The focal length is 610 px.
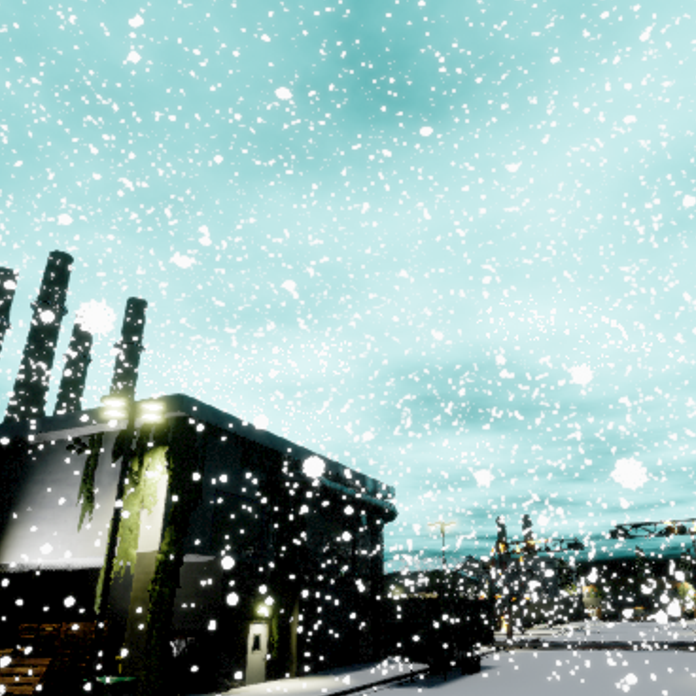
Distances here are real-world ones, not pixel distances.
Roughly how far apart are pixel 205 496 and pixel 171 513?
2752 millimetres

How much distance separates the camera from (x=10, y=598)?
3046 cm

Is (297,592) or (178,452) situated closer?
(178,452)

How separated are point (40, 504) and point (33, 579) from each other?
5874 millimetres

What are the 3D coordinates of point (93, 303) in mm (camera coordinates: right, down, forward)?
(-1004, -163, 2500)

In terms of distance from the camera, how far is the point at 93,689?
62.4 ft

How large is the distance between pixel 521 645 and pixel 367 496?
22702 millimetres

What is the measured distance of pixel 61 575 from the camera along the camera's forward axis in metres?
29.6

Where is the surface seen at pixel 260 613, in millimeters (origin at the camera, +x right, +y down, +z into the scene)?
(-3867, 12169, 27623)

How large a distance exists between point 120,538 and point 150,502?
2.26 meters

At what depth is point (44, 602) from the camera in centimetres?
2943

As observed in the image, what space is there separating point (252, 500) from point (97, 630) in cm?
987

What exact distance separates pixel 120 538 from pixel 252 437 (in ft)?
21.7

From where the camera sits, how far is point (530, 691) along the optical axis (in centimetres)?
2372

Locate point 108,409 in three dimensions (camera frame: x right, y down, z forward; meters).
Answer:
(-8.59, 2.36, 22.68)

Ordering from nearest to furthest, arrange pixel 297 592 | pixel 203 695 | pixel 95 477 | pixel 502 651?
pixel 203 695
pixel 95 477
pixel 297 592
pixel 502 651

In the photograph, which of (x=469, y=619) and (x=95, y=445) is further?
(x=469, y=619)

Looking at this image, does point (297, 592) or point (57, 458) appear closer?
point (57, 458)

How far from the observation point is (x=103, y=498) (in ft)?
81.5

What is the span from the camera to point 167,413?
23.7 metres

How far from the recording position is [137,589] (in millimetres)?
21900

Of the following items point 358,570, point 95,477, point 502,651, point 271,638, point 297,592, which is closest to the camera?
point 95,477

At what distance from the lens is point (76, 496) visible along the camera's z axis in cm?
2552
